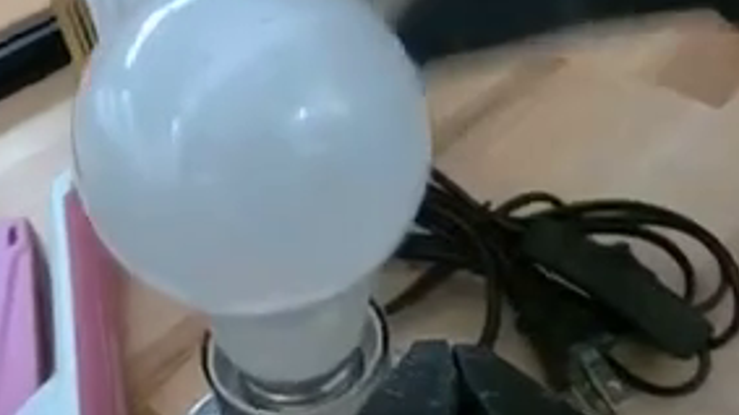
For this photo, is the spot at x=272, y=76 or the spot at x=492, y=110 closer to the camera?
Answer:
the spot at x=272, y=76
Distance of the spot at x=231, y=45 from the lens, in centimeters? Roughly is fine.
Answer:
around 13 cm
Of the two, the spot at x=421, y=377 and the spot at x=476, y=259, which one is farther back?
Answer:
the spot at x=476, y=259
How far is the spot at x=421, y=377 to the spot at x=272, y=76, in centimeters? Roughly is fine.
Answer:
around 6 cm
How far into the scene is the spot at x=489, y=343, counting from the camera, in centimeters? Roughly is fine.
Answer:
around 27 cm
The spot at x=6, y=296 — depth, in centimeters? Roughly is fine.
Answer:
around 26 cm
